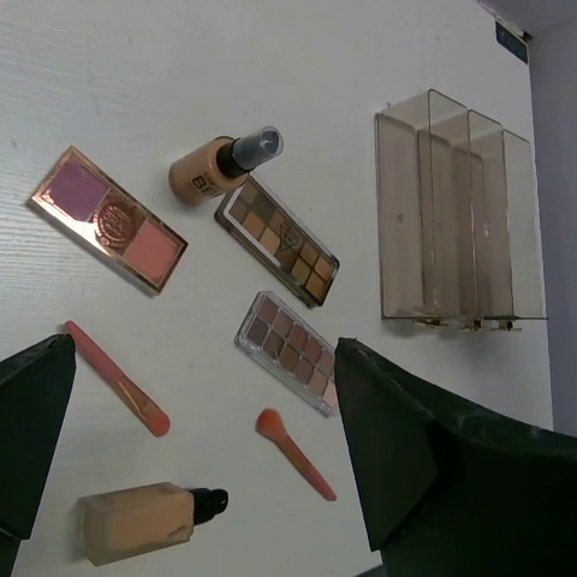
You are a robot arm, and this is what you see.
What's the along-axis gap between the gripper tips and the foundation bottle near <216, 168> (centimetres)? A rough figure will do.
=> roughly 18cm
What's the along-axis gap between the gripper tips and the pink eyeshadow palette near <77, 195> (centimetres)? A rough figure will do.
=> roughly 16cm
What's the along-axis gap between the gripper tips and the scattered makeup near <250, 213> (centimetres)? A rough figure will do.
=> roughly 21cm
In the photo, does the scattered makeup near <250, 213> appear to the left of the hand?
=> no
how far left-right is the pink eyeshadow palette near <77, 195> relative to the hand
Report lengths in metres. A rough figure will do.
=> left: 0.09m
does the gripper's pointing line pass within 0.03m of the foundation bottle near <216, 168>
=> no
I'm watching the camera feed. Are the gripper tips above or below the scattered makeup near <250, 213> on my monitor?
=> below
